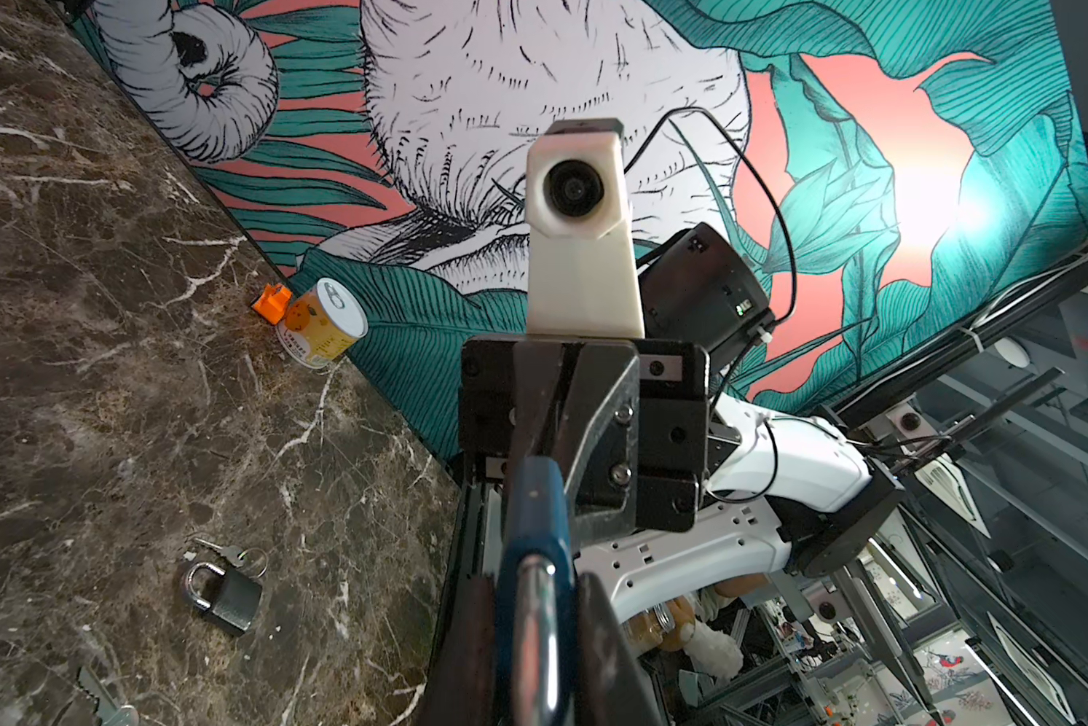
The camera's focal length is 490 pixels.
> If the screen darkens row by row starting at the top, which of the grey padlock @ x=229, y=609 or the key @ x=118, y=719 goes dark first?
The grey padlock.
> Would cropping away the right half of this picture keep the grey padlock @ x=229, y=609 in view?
Yes.
